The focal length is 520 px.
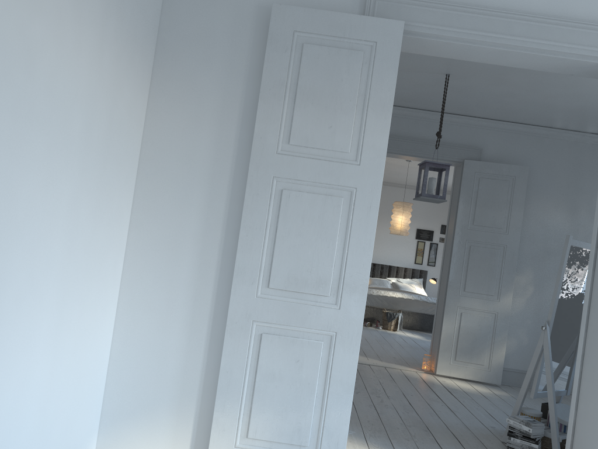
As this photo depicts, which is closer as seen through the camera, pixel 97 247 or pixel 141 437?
pixel 97 247

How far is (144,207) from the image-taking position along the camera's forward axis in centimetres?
264

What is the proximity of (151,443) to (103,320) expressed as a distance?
2.25 feet

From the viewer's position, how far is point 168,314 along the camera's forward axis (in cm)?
262

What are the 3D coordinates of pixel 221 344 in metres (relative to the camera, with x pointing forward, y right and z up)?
(2.62, -0.39, -0.56)

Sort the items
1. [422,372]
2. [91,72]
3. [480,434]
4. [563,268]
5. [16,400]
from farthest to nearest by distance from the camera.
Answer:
[422,372] > [480,434] > [563,268] > [91,72] > [16,400]

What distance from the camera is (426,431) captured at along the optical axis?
3.64 m

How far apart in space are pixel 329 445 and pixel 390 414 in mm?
1525

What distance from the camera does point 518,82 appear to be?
14.5 feet

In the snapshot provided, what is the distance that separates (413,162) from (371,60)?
20.4 ft

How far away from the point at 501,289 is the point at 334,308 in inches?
139

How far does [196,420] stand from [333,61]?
1926 millimetres

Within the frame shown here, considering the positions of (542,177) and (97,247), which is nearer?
(97,247)

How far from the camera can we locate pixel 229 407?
2.54m

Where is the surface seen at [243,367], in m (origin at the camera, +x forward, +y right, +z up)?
(2.54, -0.27, -0.65)

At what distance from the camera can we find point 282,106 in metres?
2.58

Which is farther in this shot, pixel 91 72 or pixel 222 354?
pixel 222 354

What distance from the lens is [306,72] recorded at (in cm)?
258

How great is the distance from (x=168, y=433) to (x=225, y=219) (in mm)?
1114

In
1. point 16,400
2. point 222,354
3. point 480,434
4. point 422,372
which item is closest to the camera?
point 16,400

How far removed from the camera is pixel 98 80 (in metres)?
2.04

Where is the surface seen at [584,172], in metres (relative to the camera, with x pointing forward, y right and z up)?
(5.67, 3.13, 0.67)

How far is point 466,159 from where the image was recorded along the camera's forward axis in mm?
5599
